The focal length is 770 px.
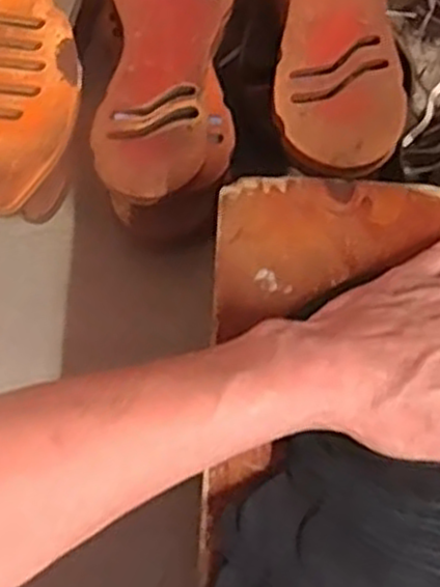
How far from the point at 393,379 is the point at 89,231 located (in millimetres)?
331

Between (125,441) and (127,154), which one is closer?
(125,441)

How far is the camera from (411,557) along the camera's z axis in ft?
1.370

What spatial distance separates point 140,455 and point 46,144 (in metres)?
0.250

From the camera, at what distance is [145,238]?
2.062ft

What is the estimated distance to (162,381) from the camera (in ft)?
1.230

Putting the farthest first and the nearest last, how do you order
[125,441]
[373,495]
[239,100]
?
[239,100] → [373,495] → [125,441]

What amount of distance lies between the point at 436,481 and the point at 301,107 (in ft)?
0.818

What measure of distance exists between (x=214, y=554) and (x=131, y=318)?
0.247 meters

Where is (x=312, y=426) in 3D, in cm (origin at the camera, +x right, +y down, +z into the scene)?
(4.3, 6.1, 39.0)

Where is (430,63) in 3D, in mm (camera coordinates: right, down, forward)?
(179, -195, 650)

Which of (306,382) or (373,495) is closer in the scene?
(306,382)

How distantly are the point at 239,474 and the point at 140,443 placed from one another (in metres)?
0.093

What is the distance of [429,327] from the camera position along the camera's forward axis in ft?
1.318

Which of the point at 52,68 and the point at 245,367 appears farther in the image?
the point at 52,68

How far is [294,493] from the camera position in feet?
1.399

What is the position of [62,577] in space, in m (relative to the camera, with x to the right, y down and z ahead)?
(-0.120, 0.209, 0.621)

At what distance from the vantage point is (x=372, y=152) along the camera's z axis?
527 mm

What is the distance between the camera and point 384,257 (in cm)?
46.1

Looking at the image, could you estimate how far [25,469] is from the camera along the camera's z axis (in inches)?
13.64

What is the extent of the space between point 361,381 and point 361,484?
0.217ft

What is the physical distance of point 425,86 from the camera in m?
0.646

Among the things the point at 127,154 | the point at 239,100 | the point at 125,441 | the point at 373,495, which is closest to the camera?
the point at 125,441
